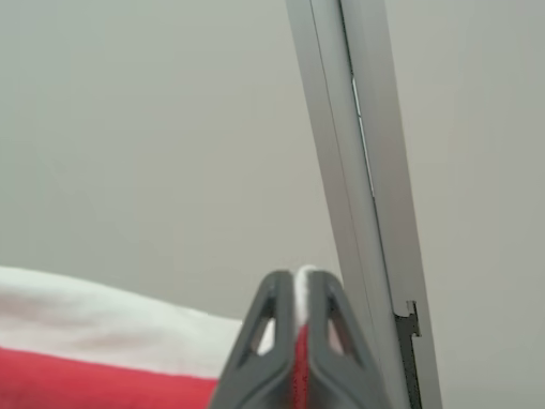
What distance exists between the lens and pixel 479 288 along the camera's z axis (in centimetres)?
39.7

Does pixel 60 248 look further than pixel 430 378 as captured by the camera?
Yes

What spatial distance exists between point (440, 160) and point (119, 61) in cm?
27.7

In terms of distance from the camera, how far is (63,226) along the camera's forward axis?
52.9cm

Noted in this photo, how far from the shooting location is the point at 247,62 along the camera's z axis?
421 millimetres

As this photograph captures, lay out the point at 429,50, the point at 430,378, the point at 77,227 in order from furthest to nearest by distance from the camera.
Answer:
the point at 77,227 → the point at 430,378 → the point at 429,50

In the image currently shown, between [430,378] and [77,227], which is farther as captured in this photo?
[77,227]

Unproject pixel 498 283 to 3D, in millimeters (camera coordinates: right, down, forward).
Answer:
(175, 60, 391)

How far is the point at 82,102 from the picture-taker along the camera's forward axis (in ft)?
1.59

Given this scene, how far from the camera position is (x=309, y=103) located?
16.25 inches

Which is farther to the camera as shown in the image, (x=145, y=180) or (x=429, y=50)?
(x=145, y=180)

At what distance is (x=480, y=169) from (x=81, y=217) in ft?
1.20

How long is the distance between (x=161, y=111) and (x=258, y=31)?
108 mm

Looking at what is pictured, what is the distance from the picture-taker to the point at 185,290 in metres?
0.50

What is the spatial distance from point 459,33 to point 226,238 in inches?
9.71

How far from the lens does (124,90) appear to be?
1.528 ft

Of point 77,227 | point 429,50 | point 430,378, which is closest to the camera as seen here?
point 429,50

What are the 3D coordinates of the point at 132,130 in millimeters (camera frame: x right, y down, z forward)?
(-122, -64, 473)

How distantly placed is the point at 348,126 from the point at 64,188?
0.28 metres

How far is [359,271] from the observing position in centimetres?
43.2

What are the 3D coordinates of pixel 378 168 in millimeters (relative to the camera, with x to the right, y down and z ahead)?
(82, -28, 404)

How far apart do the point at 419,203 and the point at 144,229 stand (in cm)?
25.3

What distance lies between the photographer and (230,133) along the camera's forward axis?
1.443 feet
